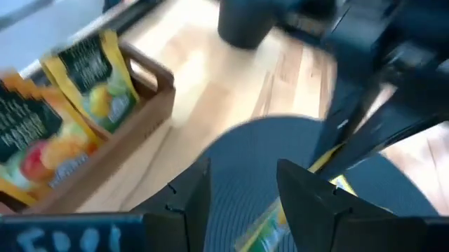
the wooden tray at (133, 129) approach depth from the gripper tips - 9 centimetres.
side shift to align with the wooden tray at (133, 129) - 9 centimetres left.
